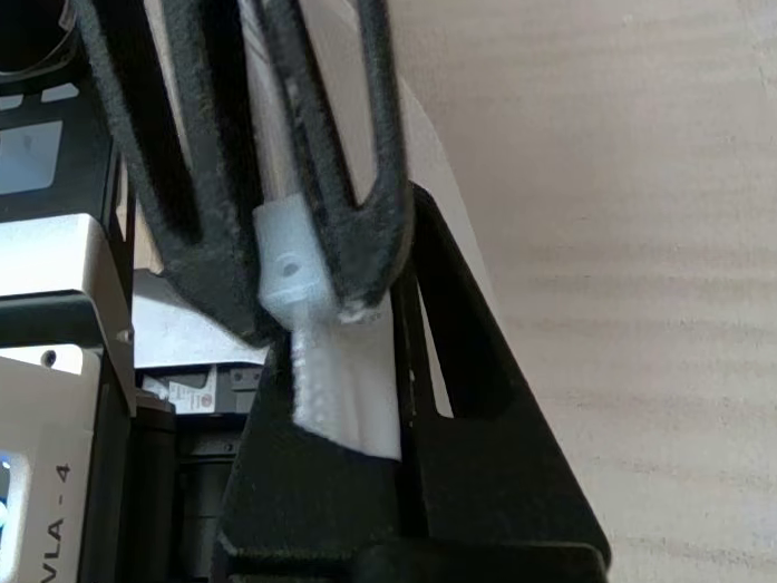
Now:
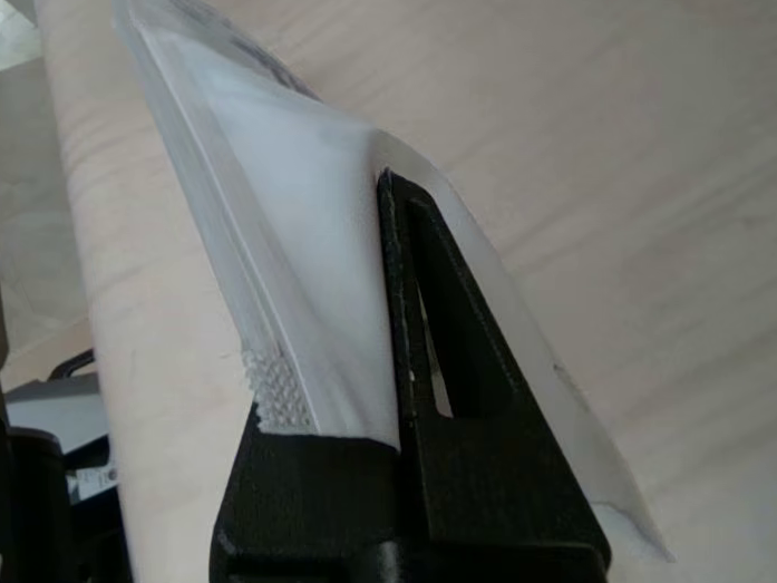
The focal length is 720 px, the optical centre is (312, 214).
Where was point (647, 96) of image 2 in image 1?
out of view
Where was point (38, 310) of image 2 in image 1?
hidden
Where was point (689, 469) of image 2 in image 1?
out of view
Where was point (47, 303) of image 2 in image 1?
hidden
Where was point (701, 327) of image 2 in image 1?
out of view
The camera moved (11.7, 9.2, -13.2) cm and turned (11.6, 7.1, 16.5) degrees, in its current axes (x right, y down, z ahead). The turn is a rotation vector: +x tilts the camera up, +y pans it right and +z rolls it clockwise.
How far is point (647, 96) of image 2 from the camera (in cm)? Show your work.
In image 1: out of view, so can't triangulate
Depth by eye ≈ 23.7 cm
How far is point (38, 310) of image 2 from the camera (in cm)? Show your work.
In image 1: hidden, so can't triangulate
Depth by eye ≈ 136.6 cm
